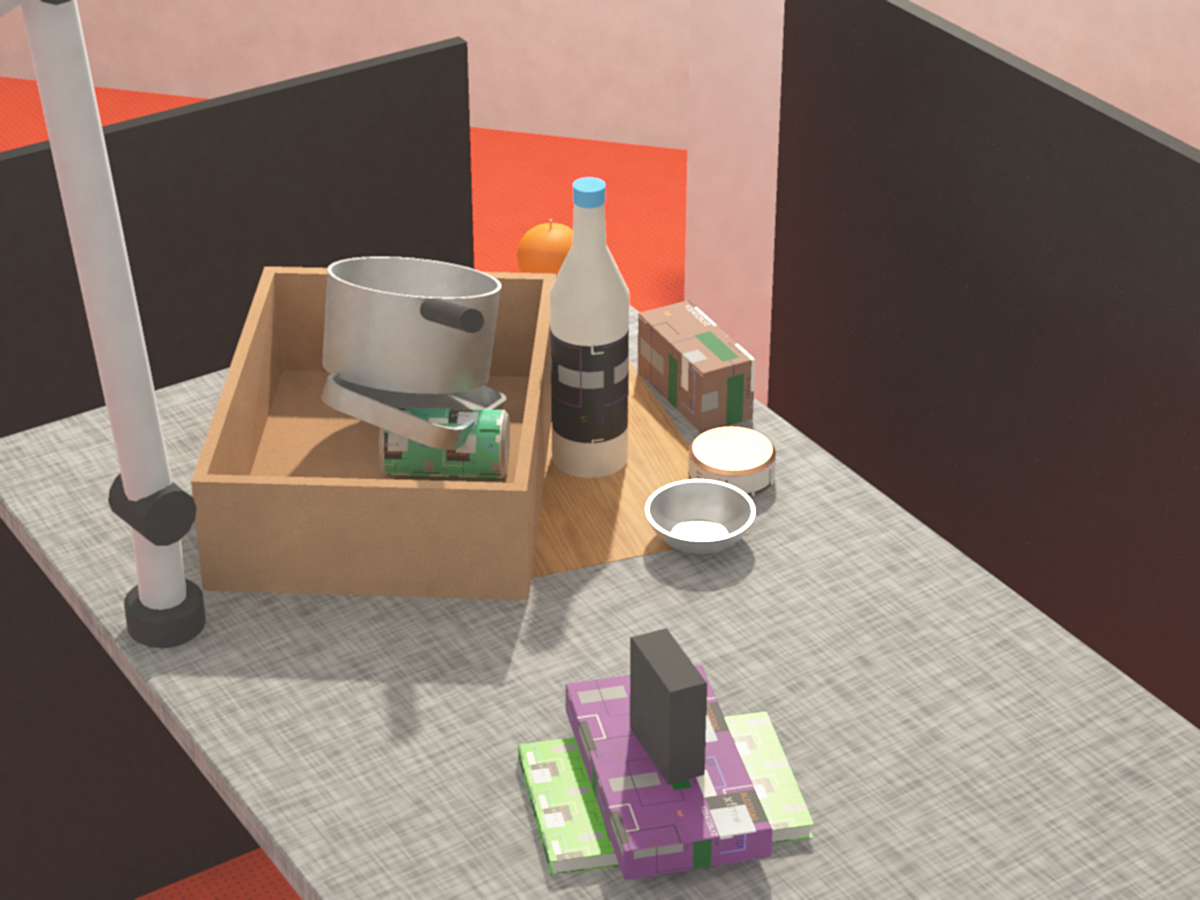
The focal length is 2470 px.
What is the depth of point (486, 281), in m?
2.46
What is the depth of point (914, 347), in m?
2.80
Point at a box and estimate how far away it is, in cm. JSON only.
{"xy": [696, 366], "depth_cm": 246.6}
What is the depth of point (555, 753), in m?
2.05
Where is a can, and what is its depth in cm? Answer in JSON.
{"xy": [733, 459], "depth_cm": 238.7}
